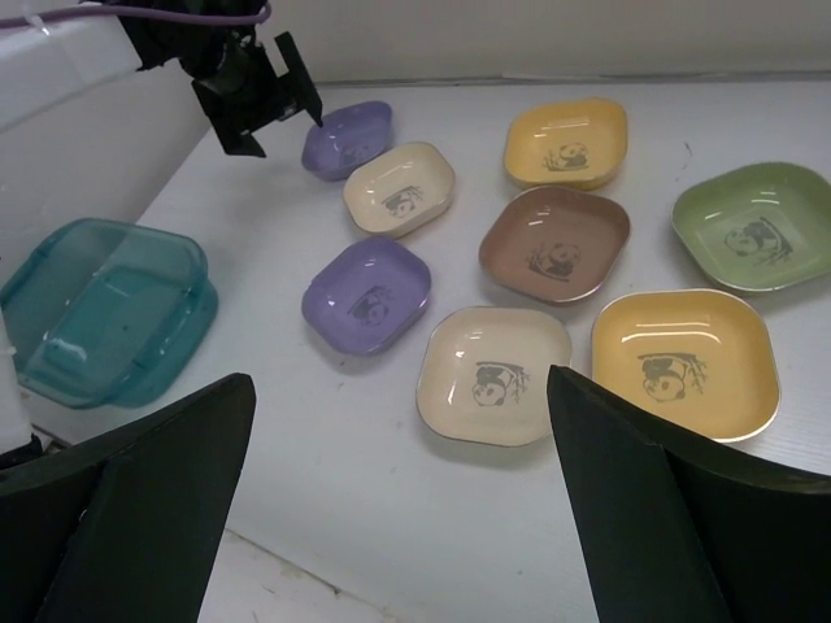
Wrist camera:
### Moving the yellow-orange plate at pixel (688,356) horizontally to reach the cream plate at pixel (488,357): right or left? Format: JSON
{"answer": "left"}

### Would advancing the gripper 10 cm along its pointing direction leave the fingertips short of the point level with the yellow-orange plate at pixel (688,356)? Format: JSON
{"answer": true}

